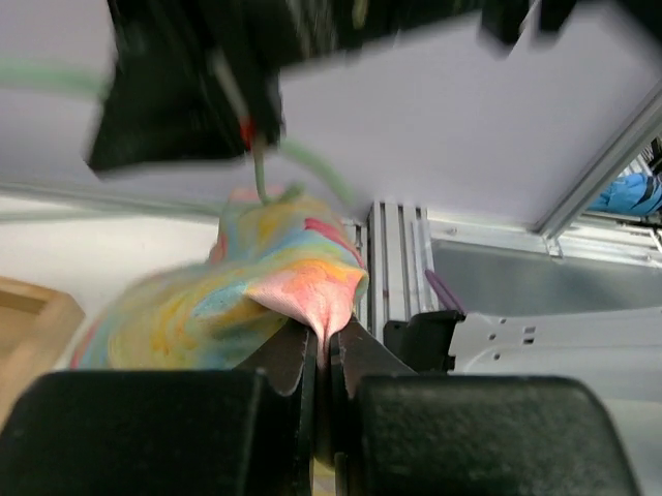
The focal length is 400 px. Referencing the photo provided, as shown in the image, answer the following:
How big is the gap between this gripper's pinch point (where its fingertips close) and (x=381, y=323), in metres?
0.396

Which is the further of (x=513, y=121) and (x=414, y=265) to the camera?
(x=414, y=265)

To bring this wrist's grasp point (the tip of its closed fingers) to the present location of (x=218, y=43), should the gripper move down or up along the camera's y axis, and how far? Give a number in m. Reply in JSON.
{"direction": "up", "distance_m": 0.092}

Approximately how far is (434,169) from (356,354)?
55.5 cm

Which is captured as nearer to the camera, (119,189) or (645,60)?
(645,60)

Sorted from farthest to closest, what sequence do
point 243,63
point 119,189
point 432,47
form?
point 119,189 → point 432,47 → point 243,63

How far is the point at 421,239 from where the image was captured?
0.624 meters

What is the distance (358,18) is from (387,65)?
36.2 cm

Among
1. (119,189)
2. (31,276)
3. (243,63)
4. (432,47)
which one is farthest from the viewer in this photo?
(119,189)

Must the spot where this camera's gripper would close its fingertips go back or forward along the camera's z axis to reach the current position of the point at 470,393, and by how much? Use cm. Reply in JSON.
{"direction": "back", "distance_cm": 11.5}

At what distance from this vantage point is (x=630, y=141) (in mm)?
523

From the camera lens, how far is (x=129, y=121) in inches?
6.94

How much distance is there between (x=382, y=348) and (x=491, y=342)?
0.916ft

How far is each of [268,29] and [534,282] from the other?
0.587 metres

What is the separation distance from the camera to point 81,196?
608 mm

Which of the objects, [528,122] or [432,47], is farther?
[528,122]

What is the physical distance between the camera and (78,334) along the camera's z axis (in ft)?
1.517

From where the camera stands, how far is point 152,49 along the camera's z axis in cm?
15.2

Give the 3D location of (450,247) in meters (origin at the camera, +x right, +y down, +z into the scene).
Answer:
(0.184, -0.007, 0.629)

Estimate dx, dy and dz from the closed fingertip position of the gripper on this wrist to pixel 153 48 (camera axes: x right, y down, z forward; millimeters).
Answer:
(-66, -97, 2)

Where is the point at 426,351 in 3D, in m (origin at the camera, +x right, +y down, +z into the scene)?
(0.086, 0.092, 0.371)

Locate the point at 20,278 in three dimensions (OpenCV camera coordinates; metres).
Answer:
(-0.386, 0.033, 0.493)

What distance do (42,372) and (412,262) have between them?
47.1 centimetres

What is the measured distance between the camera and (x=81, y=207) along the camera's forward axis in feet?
1.872

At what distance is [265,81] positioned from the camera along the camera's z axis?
15.1 cm

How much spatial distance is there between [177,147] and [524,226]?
62.8cm

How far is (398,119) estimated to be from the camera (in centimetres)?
53.6
